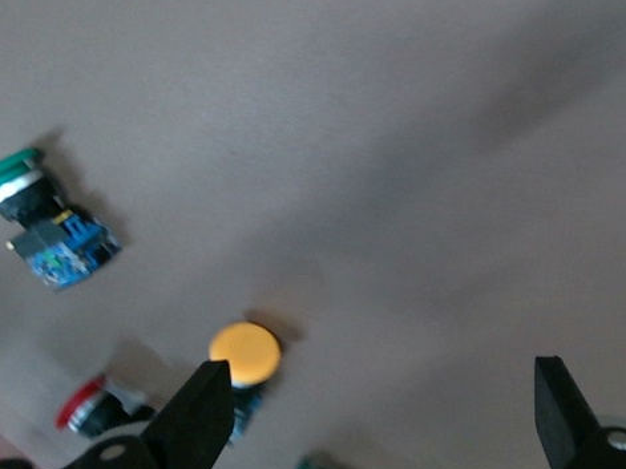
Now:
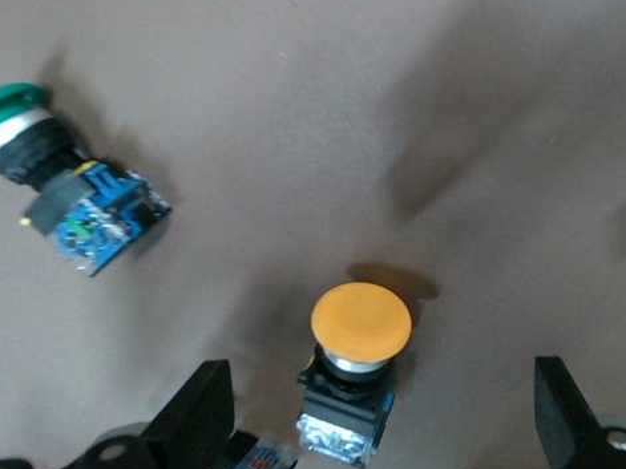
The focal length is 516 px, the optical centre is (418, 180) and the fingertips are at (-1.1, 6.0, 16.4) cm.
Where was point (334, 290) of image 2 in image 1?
[228, 328]
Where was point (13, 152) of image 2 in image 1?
[14, 203]
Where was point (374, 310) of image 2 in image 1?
[254, 346]
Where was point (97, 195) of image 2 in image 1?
[70, 239]
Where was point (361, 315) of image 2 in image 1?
[245, 349]
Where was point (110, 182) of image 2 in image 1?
[80, 229]
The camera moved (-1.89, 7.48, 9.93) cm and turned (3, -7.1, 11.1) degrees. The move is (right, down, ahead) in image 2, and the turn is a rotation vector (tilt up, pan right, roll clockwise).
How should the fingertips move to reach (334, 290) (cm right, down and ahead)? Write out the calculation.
Same point in image 1: (228, 328)
Lens distortion: small
Corrected for the turn = (228, 328) rotated by (-3, 7.1, -11.1) degrees = (328, 380)
Parallax in y = 380 - 290 = 90 px
Pixels from centre = 380 - 180 = 200 px
Depth = (focal length × move down - pixels from centre × move ahead) / parallax = (516 × 7.48 - 200 × 9.93) / 90 = (3859.68 - 1986) / 90 = 1873.68 / 90 = 20.8 cm
Right of the camera = (x - centre x) × depth / focal length = (334 - 418) × 20.8 / 516 = -3.4 cm
Down from the camera = (y - centre y) × depth / focal length = (290 - 180) × 20.8 / 516 = 4.4 cm
Offset = (right, down, depth) - fingertips = (-3.4, 4.4, 20.8) - (-1.1, 6.0, 16.4) = (-2.3, -1.6, 4.4) cm
Between the fingers? no
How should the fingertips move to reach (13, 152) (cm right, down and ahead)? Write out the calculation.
Same point in image 1: (14, 203)
Lens distortion: small
Corrected for the turn = (14, 203) rotated by (-3, 7.1, -11.1) degrees = (119, 293)
Parallax in y = 293 - 152 = 141 px
Pixels from centre = 293 - 180 = 113 px
Depth = (focal length × move down - pixels from centre × move ahead) / parallax = (516 × 7.48 - 113 × 9.93) / 141 = (3859.68 - 1122.09) / 141 = 2737.59 / 141 = 19.4 cm
Right of the camera ≈ -15.4 cm
Down from the camera ≈ -1.1 cm
Offset = (right, down, depth) - fingertips = (-15.4, -1.1, 19.4) - (-1.1, 6.0, 16.4) = (-14.3, -7.1, 3.0) cm
Between the fingers? no
